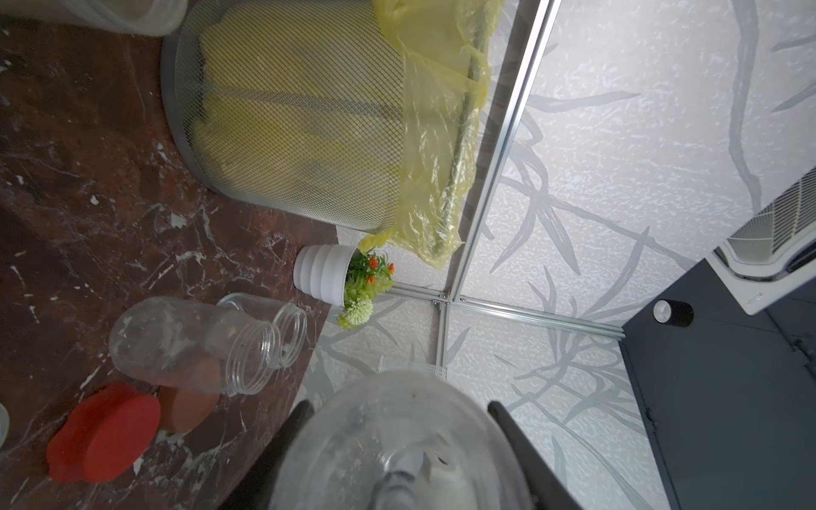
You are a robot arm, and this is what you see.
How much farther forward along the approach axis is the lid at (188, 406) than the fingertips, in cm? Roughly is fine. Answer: Approximately 16 centimetres
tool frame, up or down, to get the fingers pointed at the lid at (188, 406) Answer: Down
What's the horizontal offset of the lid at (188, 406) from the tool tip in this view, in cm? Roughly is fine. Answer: 26 centimetres left
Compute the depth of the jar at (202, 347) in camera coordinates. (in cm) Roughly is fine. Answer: Approximately 25 centimetres
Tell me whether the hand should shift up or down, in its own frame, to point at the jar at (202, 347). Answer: Down
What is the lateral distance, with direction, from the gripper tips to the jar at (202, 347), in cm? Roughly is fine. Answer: 18 centimetres left
